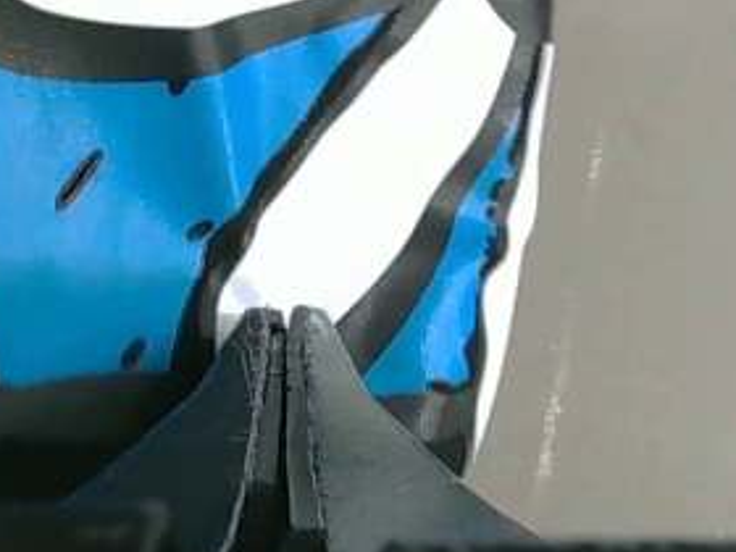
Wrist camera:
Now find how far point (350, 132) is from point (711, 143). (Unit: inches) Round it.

5

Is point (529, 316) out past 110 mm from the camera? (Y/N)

Y

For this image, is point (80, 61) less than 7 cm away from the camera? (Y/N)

N

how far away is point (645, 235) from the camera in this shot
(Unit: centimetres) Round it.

25

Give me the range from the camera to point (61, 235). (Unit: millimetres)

128

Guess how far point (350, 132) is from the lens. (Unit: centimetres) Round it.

15

